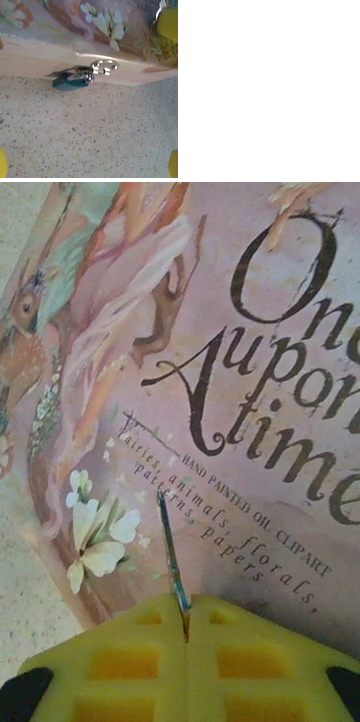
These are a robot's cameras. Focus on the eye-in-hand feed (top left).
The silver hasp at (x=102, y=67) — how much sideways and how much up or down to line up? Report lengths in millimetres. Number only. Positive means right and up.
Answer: +10, +25
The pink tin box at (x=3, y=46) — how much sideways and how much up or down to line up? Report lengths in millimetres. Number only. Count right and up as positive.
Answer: -45, +48
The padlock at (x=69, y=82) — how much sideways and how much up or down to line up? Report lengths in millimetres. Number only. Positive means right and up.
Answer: -15, +9
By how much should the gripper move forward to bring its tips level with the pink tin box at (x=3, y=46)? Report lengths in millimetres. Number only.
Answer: 31
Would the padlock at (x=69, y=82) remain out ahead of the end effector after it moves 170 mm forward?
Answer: no
